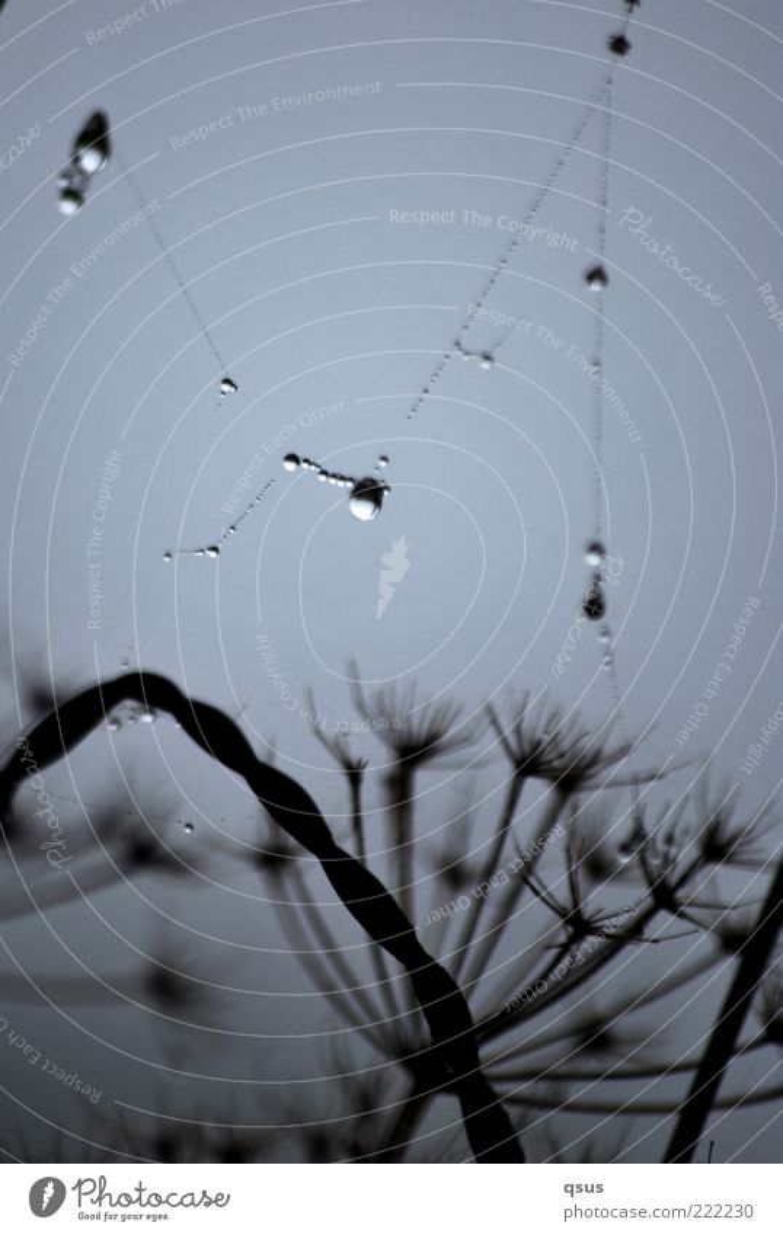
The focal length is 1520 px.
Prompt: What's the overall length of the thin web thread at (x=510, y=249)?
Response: 3.0 centimetres

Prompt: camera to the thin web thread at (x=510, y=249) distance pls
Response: 11.6 centimetres

